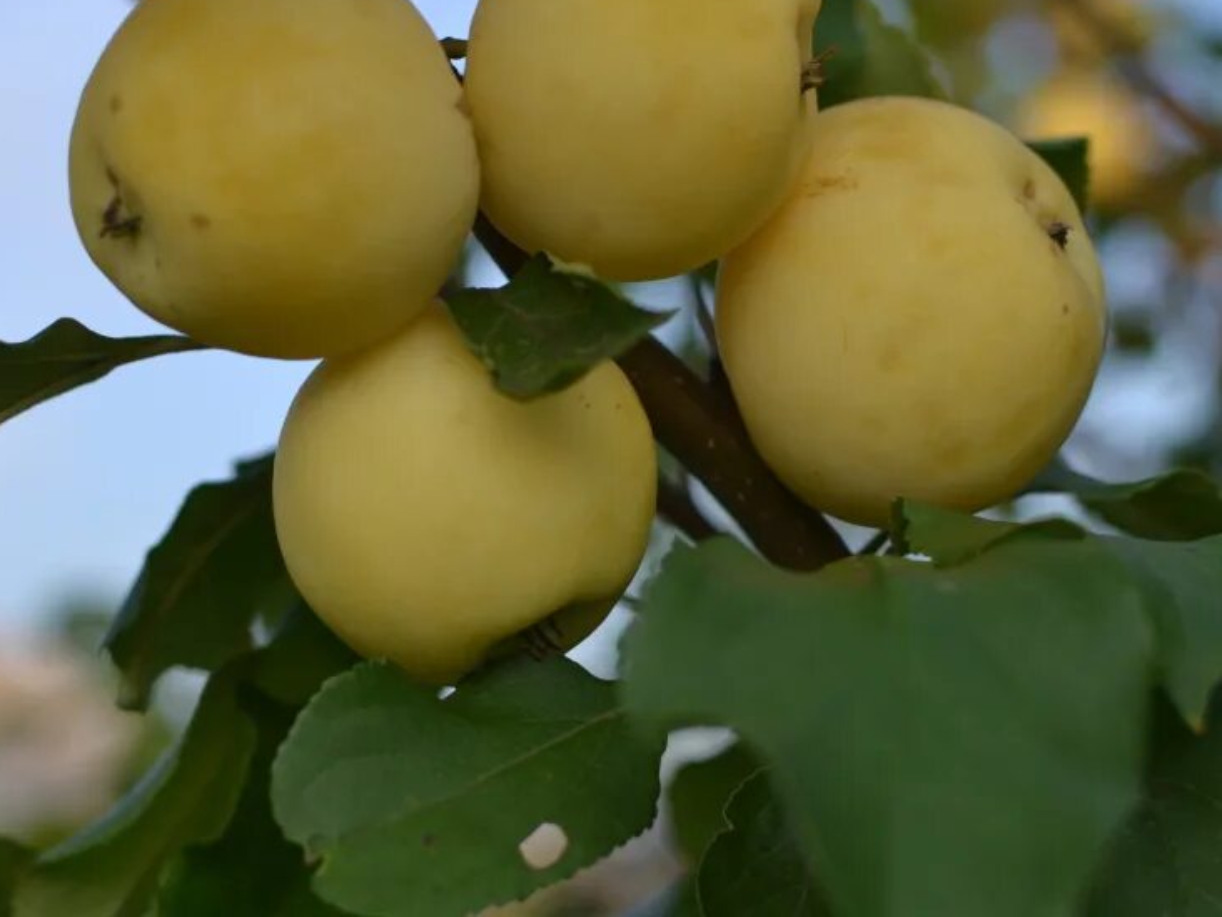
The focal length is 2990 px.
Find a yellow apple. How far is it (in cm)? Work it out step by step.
Position in the image: (912, 313)
Endpoints: (860, 521), (960, 109)
Size in the image = sqrt((960 - 860)**2 + (521 - 109)**2) = 424 px
Actual size ~ 5.7 cm
Distance from the camera = focal length * actual size / size in the image = 2990 * 5.7 / 424 = 40.2 cm
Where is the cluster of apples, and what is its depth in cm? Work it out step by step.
Position in the image: (608, 176)
Endpoints: (70, 184), (1097, 313)
Size in the image = sqrt((1097 - 70)**2 + (313 - 184)**2) = 1035 px
Actual size ~ 13.4 cm
Distance from the camera = focal length * actual size / size in the image = 2990 * 13.4 / 1035 = 38.7 cm
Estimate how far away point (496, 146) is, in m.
0.392
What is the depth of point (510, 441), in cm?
38.1
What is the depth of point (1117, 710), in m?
0.330
